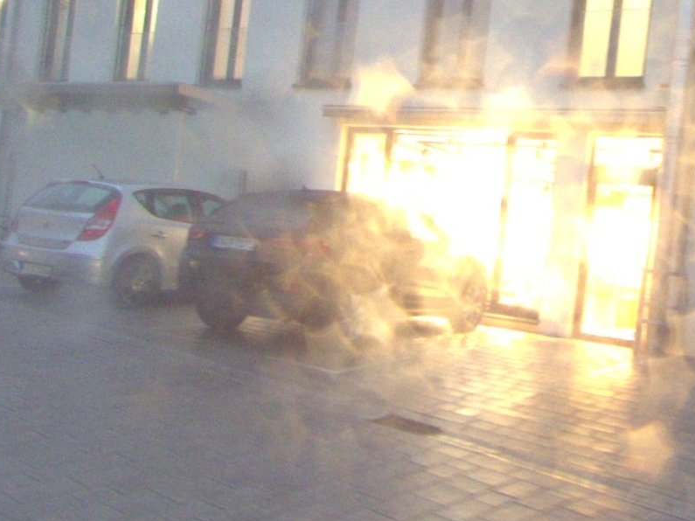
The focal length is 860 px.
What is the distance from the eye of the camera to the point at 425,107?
13239 millimetres

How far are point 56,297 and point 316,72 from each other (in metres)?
5.99

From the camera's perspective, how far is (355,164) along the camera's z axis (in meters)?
14.6

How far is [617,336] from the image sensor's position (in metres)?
13.0

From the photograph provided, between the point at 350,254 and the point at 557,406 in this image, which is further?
the point at 350,254

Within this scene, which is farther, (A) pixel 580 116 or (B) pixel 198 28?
(B) pixel 198 28

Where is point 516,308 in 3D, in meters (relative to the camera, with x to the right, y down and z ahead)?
(2.46, 0.67, 12.30)

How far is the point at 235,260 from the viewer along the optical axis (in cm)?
845

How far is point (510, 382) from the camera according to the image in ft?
25.2

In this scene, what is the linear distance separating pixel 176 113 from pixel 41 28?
483cm

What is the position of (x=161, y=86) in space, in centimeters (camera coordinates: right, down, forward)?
(-343, -315, 1704)

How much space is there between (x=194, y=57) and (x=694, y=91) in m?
9.53

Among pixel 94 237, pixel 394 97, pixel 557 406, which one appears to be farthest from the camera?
pixel 394 97

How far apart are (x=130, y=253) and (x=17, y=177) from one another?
10.7 meters

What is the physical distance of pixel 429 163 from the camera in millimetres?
13440

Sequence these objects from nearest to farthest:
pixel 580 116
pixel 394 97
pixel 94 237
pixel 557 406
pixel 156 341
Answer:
pixel 557 406
pixel 156 341
pixel 94 237
pixel 580 116
pixel 394 97

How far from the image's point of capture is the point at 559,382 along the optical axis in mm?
7708

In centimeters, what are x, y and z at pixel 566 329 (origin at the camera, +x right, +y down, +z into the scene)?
(301, 91, 1155)

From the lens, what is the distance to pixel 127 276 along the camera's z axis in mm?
10308

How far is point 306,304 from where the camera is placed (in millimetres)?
8272

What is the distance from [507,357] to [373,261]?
5.53 feet

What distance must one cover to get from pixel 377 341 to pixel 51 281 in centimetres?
375

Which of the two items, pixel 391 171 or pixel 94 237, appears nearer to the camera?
pixel 94 237
